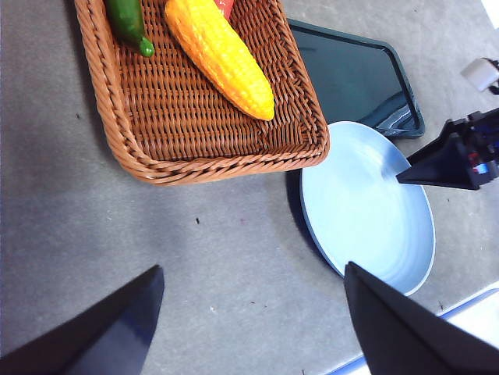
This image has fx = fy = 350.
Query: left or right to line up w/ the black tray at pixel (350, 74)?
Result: right
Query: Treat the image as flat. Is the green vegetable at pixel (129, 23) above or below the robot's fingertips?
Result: Above
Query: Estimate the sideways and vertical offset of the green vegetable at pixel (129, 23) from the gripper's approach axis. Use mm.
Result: left 102, then up 95
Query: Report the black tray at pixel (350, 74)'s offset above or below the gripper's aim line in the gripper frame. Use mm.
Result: up 46
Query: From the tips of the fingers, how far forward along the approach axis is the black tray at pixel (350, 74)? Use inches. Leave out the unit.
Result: 16.3
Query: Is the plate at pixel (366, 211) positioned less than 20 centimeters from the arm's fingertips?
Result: No
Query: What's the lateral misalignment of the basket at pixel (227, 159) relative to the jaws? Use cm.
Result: left 2.2
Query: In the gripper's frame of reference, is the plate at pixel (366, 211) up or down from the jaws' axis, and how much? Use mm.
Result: down 101
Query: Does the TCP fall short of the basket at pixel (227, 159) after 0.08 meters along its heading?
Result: Yes
